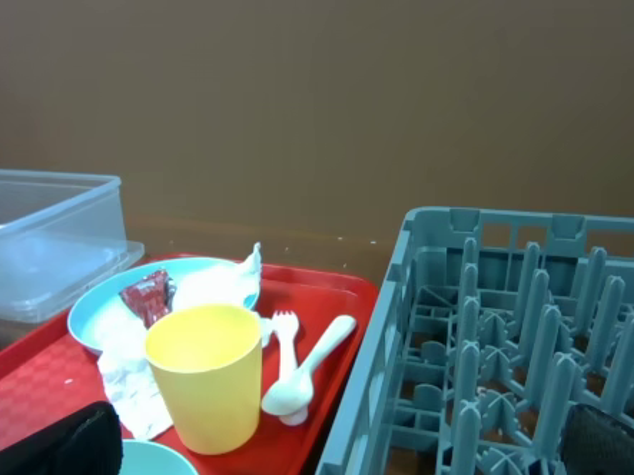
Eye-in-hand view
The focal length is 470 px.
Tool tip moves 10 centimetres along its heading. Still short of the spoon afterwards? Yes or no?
yes
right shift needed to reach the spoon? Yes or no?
no
